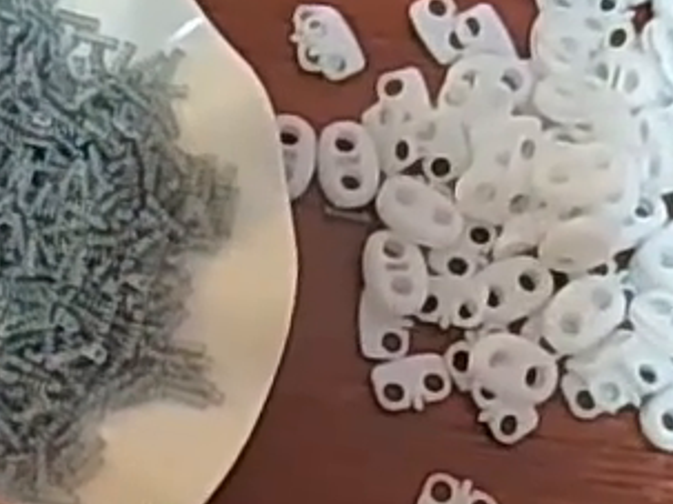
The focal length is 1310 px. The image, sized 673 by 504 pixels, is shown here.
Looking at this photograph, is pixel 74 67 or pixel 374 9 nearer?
pixel 74 67

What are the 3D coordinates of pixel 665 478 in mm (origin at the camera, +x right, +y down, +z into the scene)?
(79, 55, 329)

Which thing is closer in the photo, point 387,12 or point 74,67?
point 74,67

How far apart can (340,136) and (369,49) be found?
27mm

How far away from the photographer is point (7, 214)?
0.31 meters

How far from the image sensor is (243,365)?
0.992 ft

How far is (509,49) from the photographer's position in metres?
0.35

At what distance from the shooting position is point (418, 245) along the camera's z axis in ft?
1.09

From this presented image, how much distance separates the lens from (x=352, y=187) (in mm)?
334

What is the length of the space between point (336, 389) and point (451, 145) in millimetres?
69

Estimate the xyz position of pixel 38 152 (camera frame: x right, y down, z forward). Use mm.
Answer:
(-71, -24, 310)

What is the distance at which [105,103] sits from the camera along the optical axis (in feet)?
1.03

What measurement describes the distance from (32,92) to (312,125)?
0.07 m

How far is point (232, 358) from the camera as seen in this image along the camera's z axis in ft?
0.99

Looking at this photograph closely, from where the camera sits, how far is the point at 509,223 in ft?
1.09

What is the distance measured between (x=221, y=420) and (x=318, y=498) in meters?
0.04

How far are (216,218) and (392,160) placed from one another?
0.05m

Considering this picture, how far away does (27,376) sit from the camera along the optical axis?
30.0 cm

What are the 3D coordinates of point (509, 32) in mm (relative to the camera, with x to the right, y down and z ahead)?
(45, -58, 352)

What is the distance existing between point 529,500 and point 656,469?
33 mm
